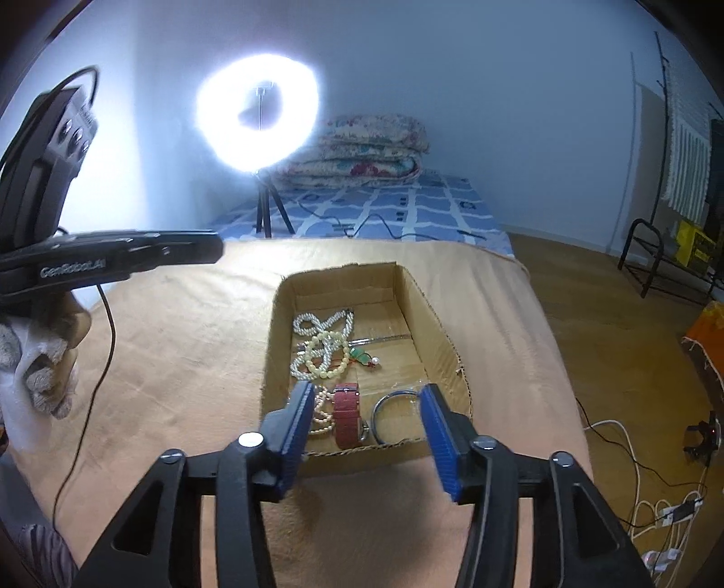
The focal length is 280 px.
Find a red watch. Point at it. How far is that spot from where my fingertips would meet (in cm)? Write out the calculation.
Where the fingertips would meet: at (365, 391), depth ≈ 12.9 cm
Red watch: at (345, 413), depth ≈ 20.7 cm
Ahead = object depth - fingertip depth = 20.7 - 12.9 = 7.8 cm
Right of the fingertips ≈ -1.5 cm
Down from the fingertips ≈ 4.0 cm
Straight-line distance = √(ahead² + right² + down²) = √(7.8² + (-1.5)² + 4.0²) = 8.9 cm
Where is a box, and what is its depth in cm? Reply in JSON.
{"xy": [383, 295], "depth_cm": 41.6}
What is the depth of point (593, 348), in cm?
74.8
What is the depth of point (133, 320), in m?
0.42
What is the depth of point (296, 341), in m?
0.35
